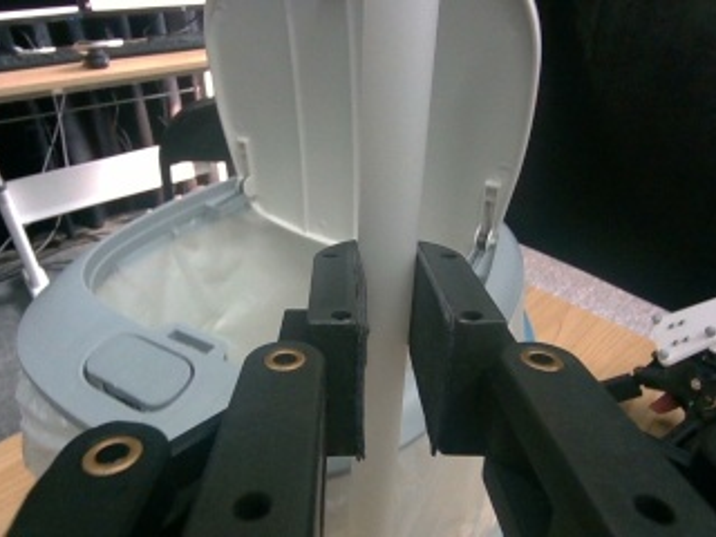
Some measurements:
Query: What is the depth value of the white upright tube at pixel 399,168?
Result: 93 millimeters.
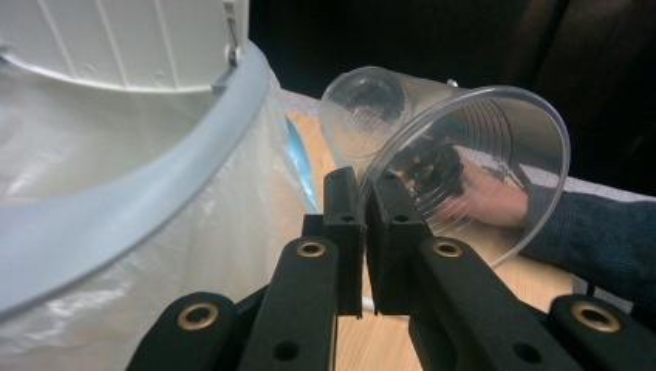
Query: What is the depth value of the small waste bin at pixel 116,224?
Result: 89 millimeters.
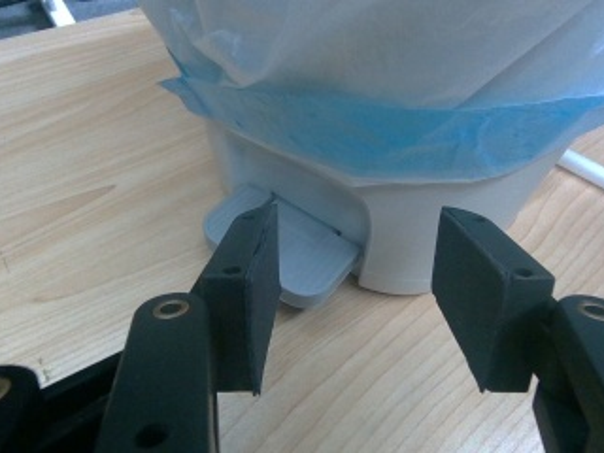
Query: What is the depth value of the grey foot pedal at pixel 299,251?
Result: 182 millimeters.
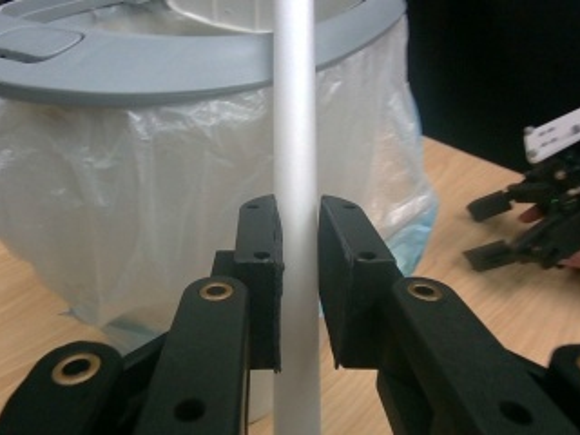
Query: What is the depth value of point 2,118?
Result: 126 millimeters.
